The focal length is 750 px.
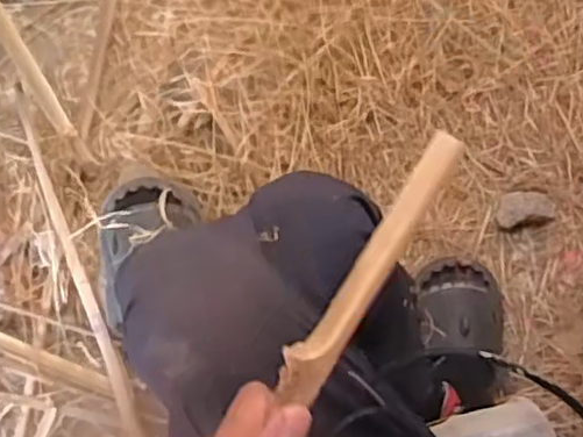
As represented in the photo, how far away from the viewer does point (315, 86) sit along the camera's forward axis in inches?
39.92

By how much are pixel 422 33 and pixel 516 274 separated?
1.174 feet

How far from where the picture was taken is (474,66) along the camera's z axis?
1.051 metres

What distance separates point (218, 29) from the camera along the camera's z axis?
103.8cm

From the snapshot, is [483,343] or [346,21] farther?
[346,21]

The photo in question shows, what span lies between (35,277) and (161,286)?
1.926ft

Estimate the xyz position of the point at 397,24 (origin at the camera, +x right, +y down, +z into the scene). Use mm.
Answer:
(148, -271, 1044)

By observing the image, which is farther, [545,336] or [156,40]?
[156,40]

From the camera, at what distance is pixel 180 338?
1.402 ft

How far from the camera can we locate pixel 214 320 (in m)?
0.436

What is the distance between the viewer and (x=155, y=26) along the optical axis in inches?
41.97

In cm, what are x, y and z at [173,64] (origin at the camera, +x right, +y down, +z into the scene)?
(-16.0, -21.0, 101.9)

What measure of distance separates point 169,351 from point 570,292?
0.721 meters

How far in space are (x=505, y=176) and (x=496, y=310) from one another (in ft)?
0.614

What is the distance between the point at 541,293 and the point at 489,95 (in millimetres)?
283

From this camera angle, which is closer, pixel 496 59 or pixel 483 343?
pixel 483 343

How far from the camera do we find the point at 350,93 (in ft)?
3.352

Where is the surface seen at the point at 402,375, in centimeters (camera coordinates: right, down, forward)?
(10.4, 14.9, 70.4)

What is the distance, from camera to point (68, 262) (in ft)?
3.138

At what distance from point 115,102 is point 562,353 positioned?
2.260 ft

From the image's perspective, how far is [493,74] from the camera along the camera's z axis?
1.051m
